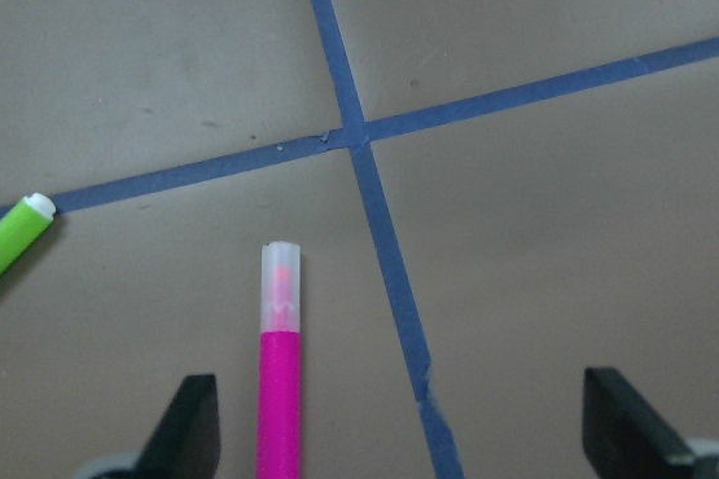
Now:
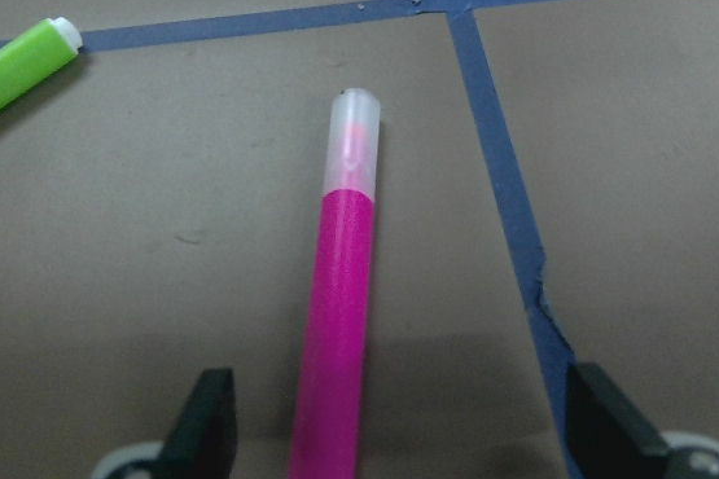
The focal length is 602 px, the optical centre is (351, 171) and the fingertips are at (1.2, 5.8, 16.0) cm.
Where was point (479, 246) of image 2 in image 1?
[382, 356]
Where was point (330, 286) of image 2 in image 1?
[271, 413]
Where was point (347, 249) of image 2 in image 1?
[281, 380]
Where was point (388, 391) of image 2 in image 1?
out of view
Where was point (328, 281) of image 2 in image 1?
[269, 409]
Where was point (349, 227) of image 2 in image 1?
[281, 361]
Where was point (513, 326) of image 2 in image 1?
[408, 418]
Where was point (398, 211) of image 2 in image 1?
[320, 333]
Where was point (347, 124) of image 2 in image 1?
[274, 272]
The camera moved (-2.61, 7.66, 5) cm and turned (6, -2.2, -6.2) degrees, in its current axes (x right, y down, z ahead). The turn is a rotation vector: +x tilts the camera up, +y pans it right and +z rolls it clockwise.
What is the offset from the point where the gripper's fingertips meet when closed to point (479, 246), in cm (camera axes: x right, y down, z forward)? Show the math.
In image 1: (382, 356)
Lens distortion: small
Corrected for the turn = (382, 356) rotated by (-6, 2.2, 6.2) degrees = (382, 432)
Shift in y = 432 - 246 = 186 px
Pixels from centre = 432 - 171 = 261 px
Depth = (focal length * move down - pixels from centre * move ahead) / shift = (602 * 7.66 - 261 * 5) / 186 = (4611.32 - 1305) / 186 = 3306.32 / 186 = 17.8 cm
Right of the camera = (x - centre x) * depth / focal length = (479 - 351) * 17.8 / 602 = 3.8 cm
Down from the camera = (y - centre y) * depth / focal length = (246 - 171) * 17.8 / 602 = 2.2 cm
Offset = (right, down, depth) - fingertips = (3.8, 2.2, 17.8) - (1.2, 5.8, 16.0) = (2.6, -3.6, 1.8) cm
Would the fingertips close on that exact spot? no
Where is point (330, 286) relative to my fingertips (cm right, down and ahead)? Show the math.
In image 1: (271, 413)
Lens distortion: small
Corrected for the turn = (271, 413) rotated by (-6, 2.2, 6.2) degrees = (261, 479)
Shift in y = 479 - 286 = 193 px
Pixels from centre = 479 - 171 = 308 px
Depth = (focal length * move down - pixels from centre * move ahead) / shift = (602 * 7.66 - 308 * 5) / 193 = (4611.32 - 1540) / 193 = 3071.32 / 193 = 15.9 cm
Right of the camera = (x - centre x) * depth / focal length = (330 - 351) * 15.9 / 602 = -0.6 cm
Down from the camera = (y - centre y) * depth / focal length = (286 - 171) * 15.9 / 602 = 3.0 cm
Offset = (right, down, depth) - fingertips = (-0.6, 3.0, 15.9) - (1.2, 5.8, 16.0) = (-1.8, -2.8, -0.1) cm
Would the fingertips close on that exact spot? no
